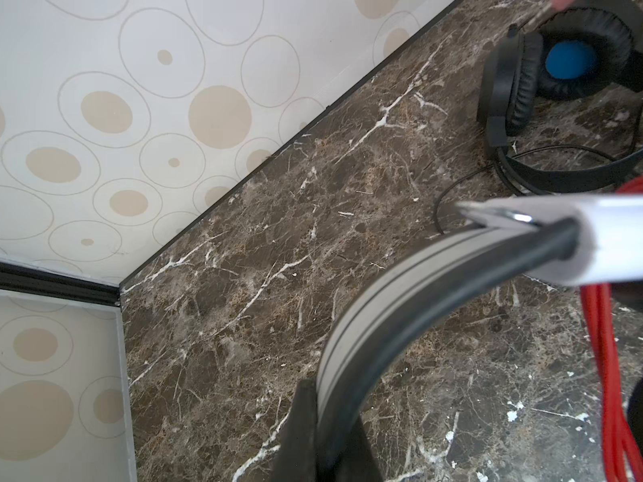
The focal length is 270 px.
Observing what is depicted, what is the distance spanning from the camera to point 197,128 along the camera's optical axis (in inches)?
18.06

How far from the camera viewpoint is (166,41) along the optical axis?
0.360 m

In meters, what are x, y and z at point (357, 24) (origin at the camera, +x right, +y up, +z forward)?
(0.061, 0.344, 0.459)

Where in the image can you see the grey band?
[357, 317]

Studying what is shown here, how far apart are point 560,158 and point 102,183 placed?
66.4 cm

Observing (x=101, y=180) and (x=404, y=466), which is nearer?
(x=404, y=466)

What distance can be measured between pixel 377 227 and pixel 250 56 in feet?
1.037

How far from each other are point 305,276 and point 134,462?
1.251 feet

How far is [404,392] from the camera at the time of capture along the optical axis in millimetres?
311

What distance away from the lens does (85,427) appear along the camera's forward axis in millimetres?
450

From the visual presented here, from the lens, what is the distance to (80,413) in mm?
456

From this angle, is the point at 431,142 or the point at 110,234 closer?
the point at 431,142

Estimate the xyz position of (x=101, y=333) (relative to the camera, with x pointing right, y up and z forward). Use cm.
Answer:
(-45.5, -17.9, 56.0)

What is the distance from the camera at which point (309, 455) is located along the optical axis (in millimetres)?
64

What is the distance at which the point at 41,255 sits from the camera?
19.10 inches

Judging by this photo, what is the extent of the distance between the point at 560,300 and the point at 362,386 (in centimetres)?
32.9

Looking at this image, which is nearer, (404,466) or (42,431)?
(404,466)

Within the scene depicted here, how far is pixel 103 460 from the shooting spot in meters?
0.446
